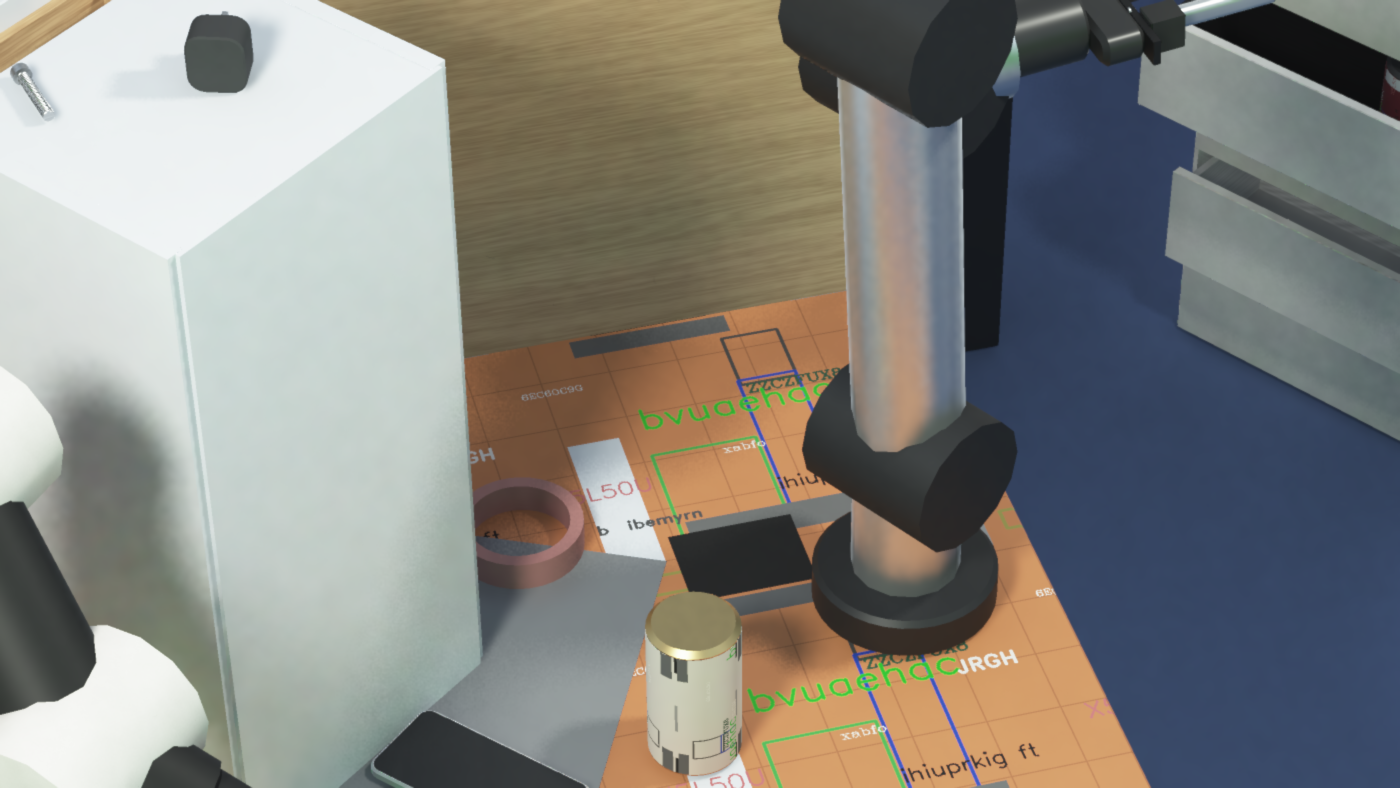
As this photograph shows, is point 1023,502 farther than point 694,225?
Yes

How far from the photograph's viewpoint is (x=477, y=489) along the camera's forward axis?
2.81 meters

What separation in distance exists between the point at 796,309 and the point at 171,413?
0.81 m

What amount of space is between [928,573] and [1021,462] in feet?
4.68

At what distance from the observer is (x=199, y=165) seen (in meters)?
2.28

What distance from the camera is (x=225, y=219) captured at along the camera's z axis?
2.24 m

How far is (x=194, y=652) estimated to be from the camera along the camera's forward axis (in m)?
2.44

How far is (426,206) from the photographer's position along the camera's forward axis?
2.40 metres

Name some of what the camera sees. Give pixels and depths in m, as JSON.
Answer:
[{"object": "charger", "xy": [218, 53], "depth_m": 2.316}]

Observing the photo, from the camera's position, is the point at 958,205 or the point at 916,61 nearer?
the point at 916,61

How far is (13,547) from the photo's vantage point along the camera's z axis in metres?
2.10

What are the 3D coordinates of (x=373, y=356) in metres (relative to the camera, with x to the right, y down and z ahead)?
(-0.211, -0.024, 2.426)

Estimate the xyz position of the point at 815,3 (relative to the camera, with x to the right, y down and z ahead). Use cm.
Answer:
(7.3, -24.6, 236.8)

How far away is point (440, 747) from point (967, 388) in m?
1.66

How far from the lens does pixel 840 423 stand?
2.63m

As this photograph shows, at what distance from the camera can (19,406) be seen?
83.47 inches

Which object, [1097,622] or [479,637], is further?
[1097,622]

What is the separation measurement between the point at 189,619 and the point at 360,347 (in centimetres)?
20.9
